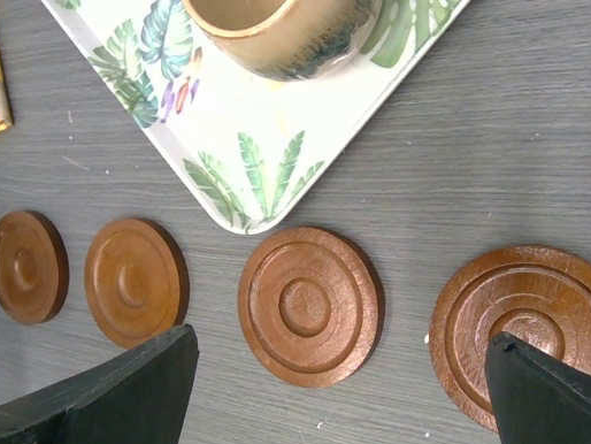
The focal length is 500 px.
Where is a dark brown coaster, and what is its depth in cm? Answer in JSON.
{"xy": [27, 252], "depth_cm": 46.8}
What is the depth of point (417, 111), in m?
0.30
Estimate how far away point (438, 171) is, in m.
0.30
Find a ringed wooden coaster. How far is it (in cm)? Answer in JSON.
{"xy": [528, 292], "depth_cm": 27.2}
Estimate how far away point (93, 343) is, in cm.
45.0
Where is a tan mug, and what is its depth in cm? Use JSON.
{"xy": [291, 39], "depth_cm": 23.8}
